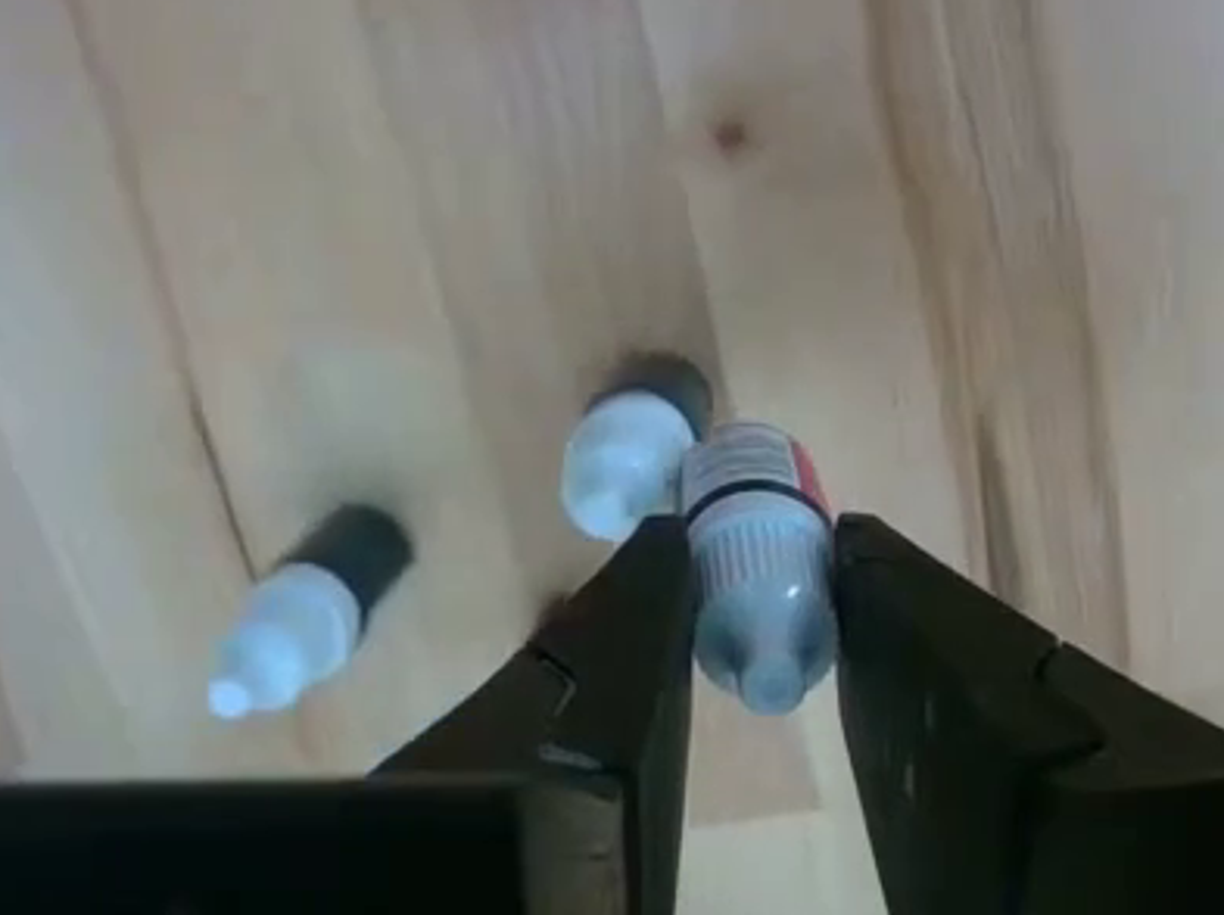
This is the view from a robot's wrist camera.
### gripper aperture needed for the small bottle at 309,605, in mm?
Around 17 mm.

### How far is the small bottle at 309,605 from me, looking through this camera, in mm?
Around 152 mm.

